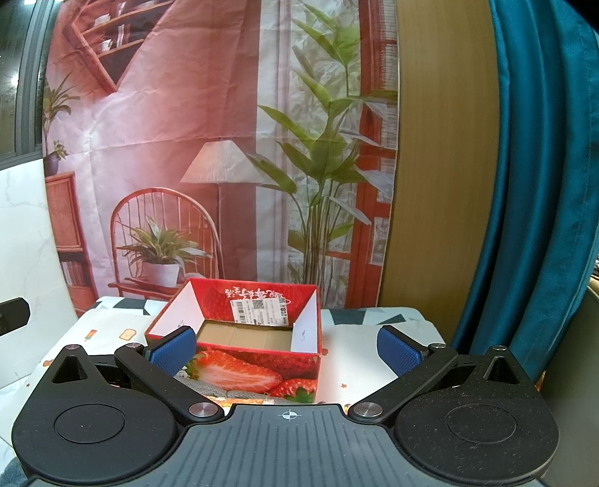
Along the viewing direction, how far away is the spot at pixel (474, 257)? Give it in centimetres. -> approximately 72.9 centimetres
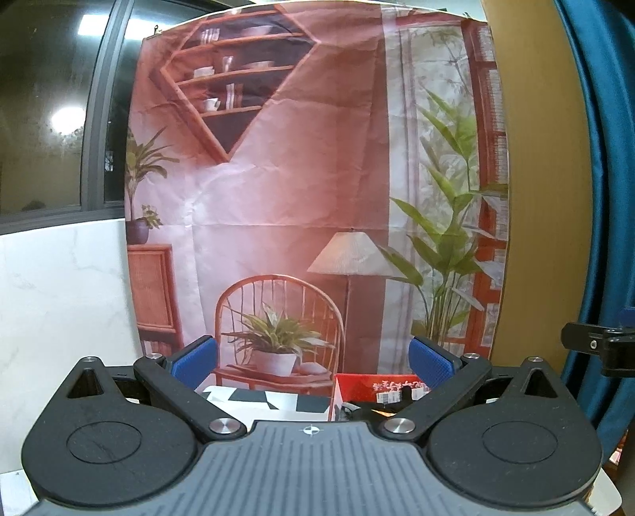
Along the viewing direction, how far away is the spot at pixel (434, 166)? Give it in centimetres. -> approximately 69.8 centimetres
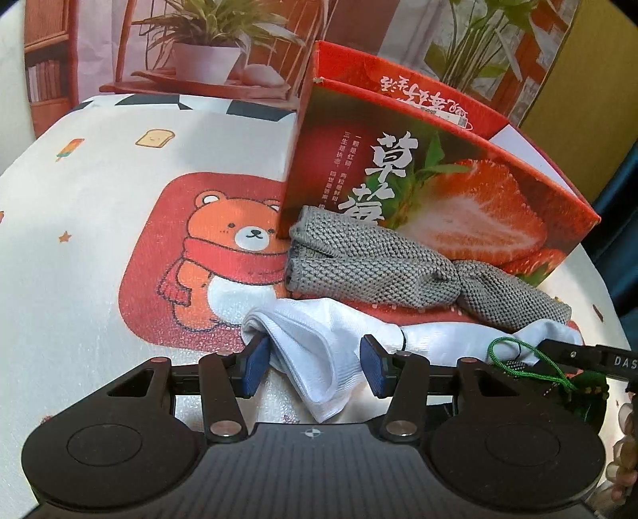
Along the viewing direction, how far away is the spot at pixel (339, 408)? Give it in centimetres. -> approximately 14.0 centimetres
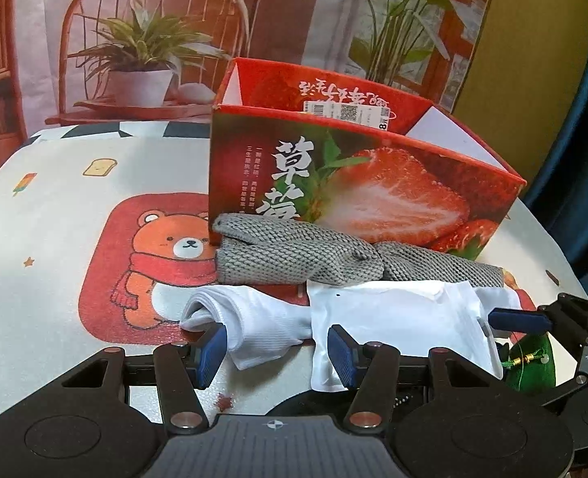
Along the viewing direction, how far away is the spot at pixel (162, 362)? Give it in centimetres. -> approximately 8.1 centimetres
